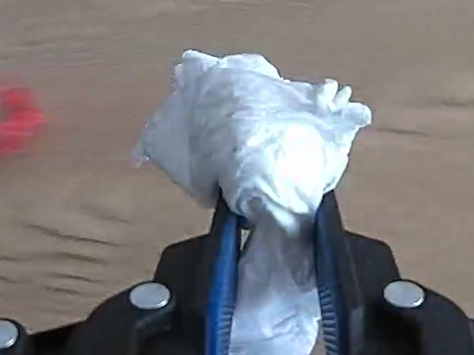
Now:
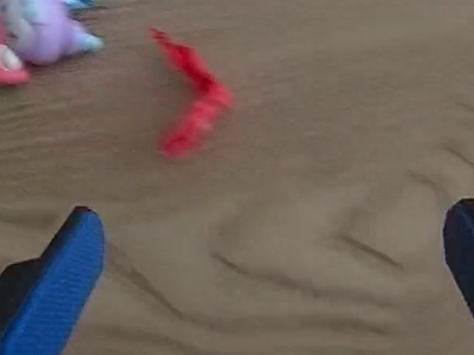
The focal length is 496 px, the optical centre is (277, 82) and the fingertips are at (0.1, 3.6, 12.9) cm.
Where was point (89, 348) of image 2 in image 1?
out of view
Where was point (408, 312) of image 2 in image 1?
[126, 249]
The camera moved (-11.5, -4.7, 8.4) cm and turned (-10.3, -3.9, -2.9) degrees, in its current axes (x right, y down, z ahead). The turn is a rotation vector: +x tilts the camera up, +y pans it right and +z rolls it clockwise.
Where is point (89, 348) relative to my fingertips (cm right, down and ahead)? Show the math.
Match in image 1: out of view, so can't triangulate
Depth: about 17.4 cm
Right of the camera: about -7.8 cm
Down from the camera: about 11.1 cm
Offset = (right, down, depth) - fingertips = (-7.8, 11.1, 17.4) - (0.1, 3.6, 12.9) = (-7.9, 7.5, 4.5) cm
Between the fingers? no
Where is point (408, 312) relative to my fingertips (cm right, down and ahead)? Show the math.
Match in image 1: (126, 249)
Lens distortion: too large to triangulate
Depth: about 16.5 cm
Right of the camera: about 4.9 cm
Down from the camera: about 8.5 cm
Offset = (right, down, depth) - fingertips = (4.9, 8.5, 16.5) - (0.1, 3.6, 12.9) = (4.8, 4.9, 3.6) cm
Between the fingers? no
